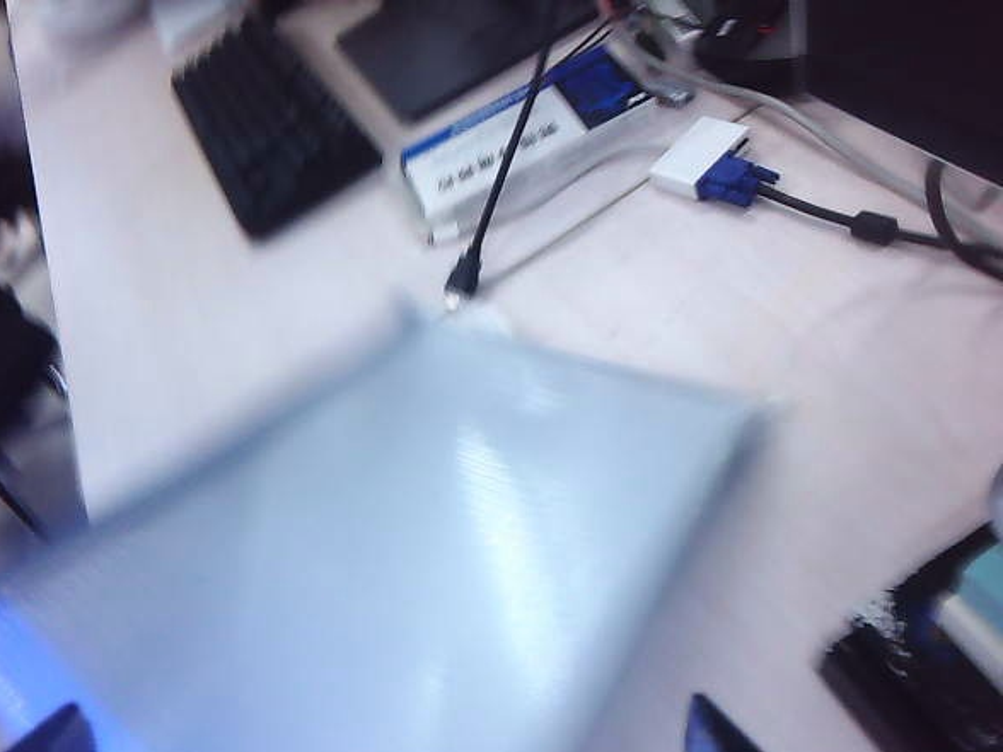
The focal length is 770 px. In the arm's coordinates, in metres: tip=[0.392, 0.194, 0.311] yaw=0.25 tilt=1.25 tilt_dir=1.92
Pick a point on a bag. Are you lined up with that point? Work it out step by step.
Bag: at (425, 546)
Going straight down, the gripper lands: below the picture
Gap right in the picture ≈ -0.105 m
Gap up in the picture ≈ 0.184 m
Picture right, in the arm's axes = (cos(yaw), sin(yaw)) = (cos(0.25), sin(0.25)) = (0.969, 0.247)
Picture up, in the arm's axes = (-sin(yaw), cos(yaw)) = (-0.247, 0.969)
Move = gap right × picture right + gap up × picture up = -0.105 × (0.969, 0.247) + 0.184 × (-0.247, 0.969) = (-0.147, 0.152) m
Target = tip + move = (0.392, 0.194) + (-0.147, 0.152) = (0.245, 0.346) m
Length of the move = √((-0.147)² + 0.152²) = 0.211 m
Lined up (within 0.02 m)? 0.211 ≥ 0.02, so no
